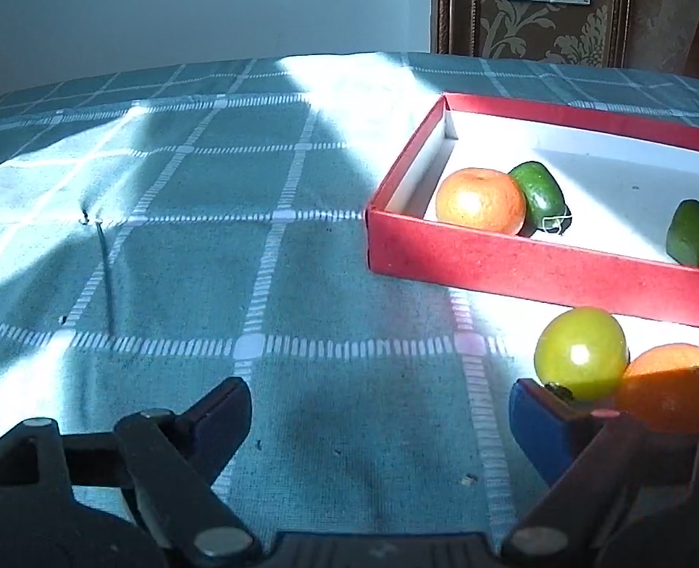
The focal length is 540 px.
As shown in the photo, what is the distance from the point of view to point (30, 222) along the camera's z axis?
0.311 meters

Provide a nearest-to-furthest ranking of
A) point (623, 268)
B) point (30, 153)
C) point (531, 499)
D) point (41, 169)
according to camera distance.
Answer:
point (531, 499) < point (623, 268) < point (41, 169) < point (30, 153)

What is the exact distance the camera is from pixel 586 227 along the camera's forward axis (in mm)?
282

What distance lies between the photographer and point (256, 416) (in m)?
0.190

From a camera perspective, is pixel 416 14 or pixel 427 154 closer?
pixel 427 154

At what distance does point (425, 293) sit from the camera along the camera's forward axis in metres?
0.245

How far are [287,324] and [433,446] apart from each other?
85 mm

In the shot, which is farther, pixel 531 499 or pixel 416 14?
pixel 416 14

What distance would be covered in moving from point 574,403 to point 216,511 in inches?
5.54

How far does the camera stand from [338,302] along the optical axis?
241 millimetres

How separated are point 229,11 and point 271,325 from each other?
71.3cm

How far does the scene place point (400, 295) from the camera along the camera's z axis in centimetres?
24.4

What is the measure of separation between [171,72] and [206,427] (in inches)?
23.07

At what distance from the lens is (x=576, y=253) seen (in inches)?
8.21

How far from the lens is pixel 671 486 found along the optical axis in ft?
0.239

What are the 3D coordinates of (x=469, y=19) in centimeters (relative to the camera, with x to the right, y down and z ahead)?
(18.8, -42.3, 77.8)

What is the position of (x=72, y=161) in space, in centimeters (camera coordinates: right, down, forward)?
(-22.6, -9.6, 39.0)

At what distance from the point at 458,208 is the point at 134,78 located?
0.512 meters

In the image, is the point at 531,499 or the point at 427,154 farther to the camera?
the point at 427,154

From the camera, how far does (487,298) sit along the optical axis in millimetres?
239

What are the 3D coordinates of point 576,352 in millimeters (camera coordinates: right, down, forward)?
(77, 24, 172)

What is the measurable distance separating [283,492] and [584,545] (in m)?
0.121

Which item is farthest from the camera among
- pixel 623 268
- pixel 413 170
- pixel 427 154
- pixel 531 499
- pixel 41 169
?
pixel 41 169
